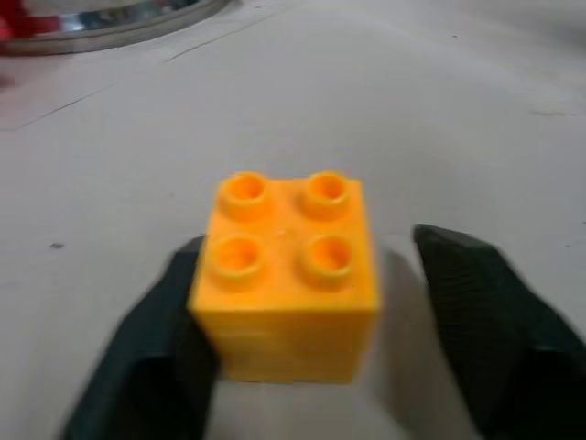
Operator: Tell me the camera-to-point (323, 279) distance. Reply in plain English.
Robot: Measured from the camera, point (323, 279) is 6.2 centimeters away.
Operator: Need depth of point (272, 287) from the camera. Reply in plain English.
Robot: Point (272, 287) lies at roughly 6.4 centimeters from the camera.
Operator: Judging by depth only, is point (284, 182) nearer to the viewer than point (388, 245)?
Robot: Yes
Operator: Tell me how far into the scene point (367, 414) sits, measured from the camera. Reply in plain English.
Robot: Relative to the camera, point (367, 414) sits at a depth of 8.0 centimeters.
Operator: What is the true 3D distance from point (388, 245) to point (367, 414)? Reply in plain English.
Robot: Between point (388, 245) and point (367, 414), the distance is 4.7 centimeters.
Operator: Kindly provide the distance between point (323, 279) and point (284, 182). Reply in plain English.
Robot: The vector from point (323, 279) to point (284, 182) has a length of 2.6 centimeters.
